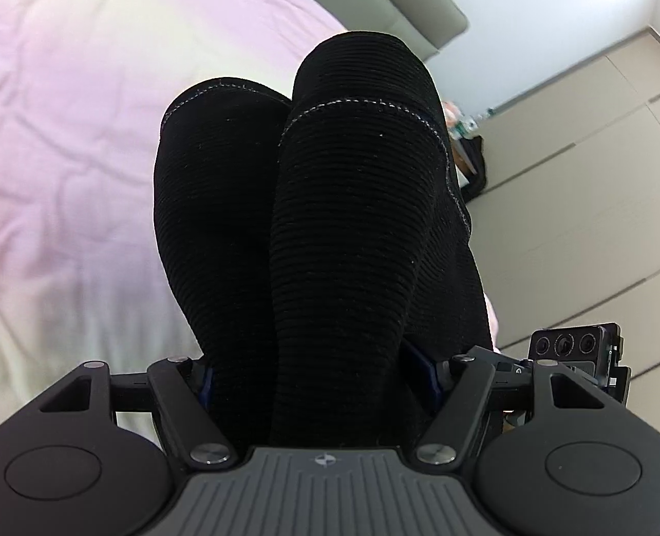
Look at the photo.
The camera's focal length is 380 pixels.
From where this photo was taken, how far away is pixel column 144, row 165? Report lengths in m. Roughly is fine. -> 0.32
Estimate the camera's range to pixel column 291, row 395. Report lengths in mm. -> 97
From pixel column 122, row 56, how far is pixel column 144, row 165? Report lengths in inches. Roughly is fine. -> 6
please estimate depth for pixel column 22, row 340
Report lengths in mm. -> 168
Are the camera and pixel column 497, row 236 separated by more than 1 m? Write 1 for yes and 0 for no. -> 1
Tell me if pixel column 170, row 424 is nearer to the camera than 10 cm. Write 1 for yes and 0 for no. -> 1
